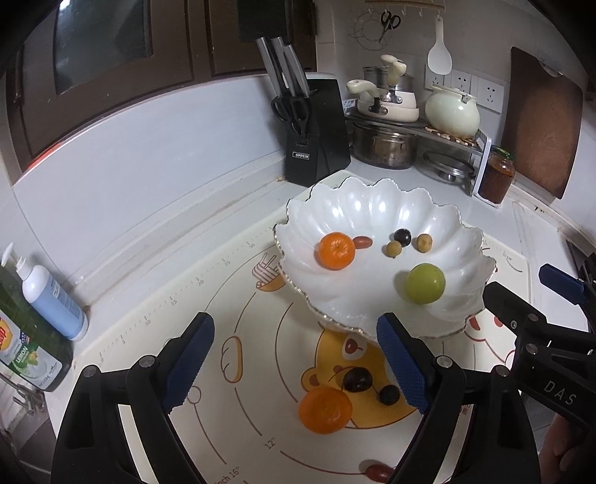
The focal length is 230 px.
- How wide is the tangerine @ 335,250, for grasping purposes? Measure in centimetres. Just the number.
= 4.9
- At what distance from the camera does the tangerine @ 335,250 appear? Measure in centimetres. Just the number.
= 27.8
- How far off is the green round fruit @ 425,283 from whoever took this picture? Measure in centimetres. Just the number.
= 22.6
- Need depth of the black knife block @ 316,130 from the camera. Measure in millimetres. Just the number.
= 398
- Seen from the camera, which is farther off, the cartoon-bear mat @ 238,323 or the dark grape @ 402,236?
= dark grape
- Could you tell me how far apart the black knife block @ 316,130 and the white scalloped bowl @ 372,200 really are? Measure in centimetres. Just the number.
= 17.9
